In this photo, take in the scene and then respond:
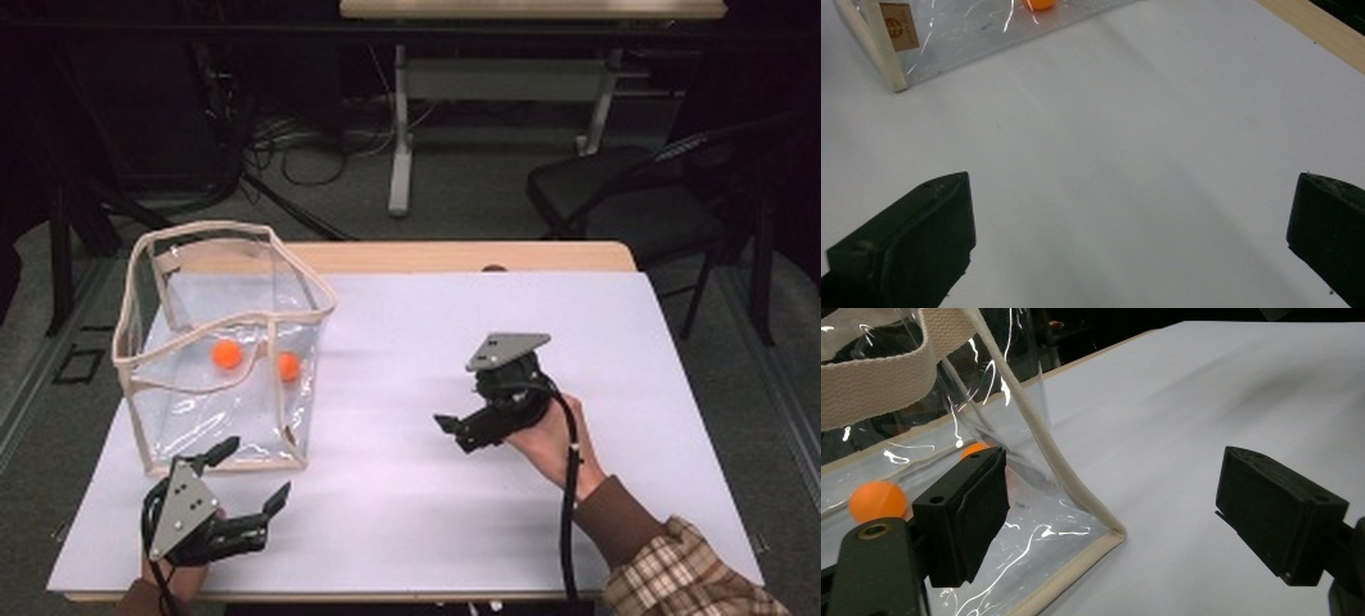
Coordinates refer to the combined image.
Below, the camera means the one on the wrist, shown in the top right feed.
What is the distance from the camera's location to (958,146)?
0.734ft

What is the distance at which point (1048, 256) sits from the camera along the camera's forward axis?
18.6 cm

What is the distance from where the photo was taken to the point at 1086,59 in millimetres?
277

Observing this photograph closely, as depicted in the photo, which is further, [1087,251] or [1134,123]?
[1134,123]

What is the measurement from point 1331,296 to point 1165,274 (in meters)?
0.10

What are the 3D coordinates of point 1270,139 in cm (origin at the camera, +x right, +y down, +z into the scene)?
(13.4, -1.1, 24.2)

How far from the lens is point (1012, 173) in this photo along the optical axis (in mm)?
214

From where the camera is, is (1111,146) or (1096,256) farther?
(1111,146)

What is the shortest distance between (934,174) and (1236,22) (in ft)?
0.99

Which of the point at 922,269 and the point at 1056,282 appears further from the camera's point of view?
the point at 1056,282

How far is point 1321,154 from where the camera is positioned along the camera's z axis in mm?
237

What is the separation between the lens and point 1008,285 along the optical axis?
0.579 feet

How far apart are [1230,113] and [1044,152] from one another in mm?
147

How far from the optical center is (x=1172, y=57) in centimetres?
28.5

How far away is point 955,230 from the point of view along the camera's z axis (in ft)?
0.25

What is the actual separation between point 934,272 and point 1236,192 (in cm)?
19.5

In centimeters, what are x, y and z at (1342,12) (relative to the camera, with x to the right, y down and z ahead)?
(108.8, -61.4, 139.3)

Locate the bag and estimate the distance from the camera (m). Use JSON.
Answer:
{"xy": [936, 29], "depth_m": 0.287}
